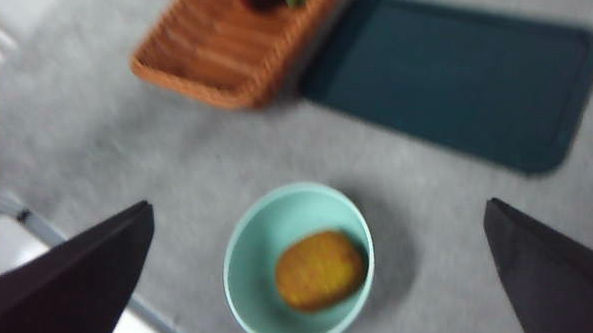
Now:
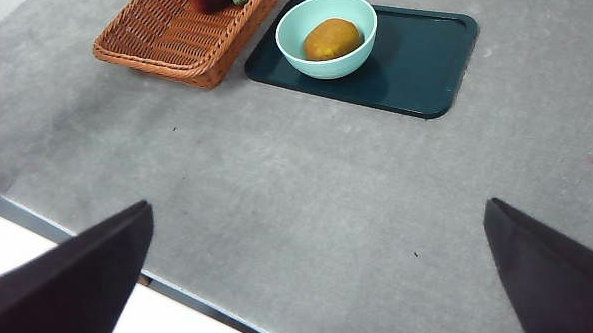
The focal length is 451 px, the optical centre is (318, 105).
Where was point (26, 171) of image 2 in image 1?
[67, 196]
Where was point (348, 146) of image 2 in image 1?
[421, 206]
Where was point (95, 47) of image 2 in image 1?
[134, 64]
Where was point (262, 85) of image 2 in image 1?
[320, 108]
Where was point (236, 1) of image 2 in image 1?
[289, 3]
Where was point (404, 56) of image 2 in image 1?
[499, 82]
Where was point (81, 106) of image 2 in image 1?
[124, 121]
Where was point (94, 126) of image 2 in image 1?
[136, 147]
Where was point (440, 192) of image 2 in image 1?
hidden
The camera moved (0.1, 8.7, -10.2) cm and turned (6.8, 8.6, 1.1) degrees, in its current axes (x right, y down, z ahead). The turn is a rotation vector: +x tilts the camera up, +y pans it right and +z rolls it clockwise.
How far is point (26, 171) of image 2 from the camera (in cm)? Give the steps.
In image 1: (67, 196)
Lens distortion: small
With the camera's turn undone = (67, 196) rotated by (-6.8, -8.6, -1.1) degrees = (-39, 273)
Parallax in y = 273 - 171 = 102 px
Pixels from centre = 273 - 105 = 168 px
Depth = (focal length * move down - pixels from centre * move ahead) / parallax = (451 * 8.7 - 168 * (-10.2)) / 102 = (3923.7 - (-1713.6)) / 102 = 5637.3 / 102 = 55.3 cm
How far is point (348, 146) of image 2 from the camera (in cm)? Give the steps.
In image 1: (421, 206)
Lens distortion: small
With the camera's turn undone = (421, 206) rotated by (-6.8, -8.6, -1.1) degrees = (356, 260)
Parallax in y = 260 - 146 = 114 px
Pixels from centre = 260 - 105 = 155 px
Depth = (focal length * move down - pixels from centre * move ahead) / parallax = (451 * 8.7 - 155 * (-10.2)) / 114 = (3923.7 - (-1581)) / 114 = 5504.7 / 114 = 48.3 cm
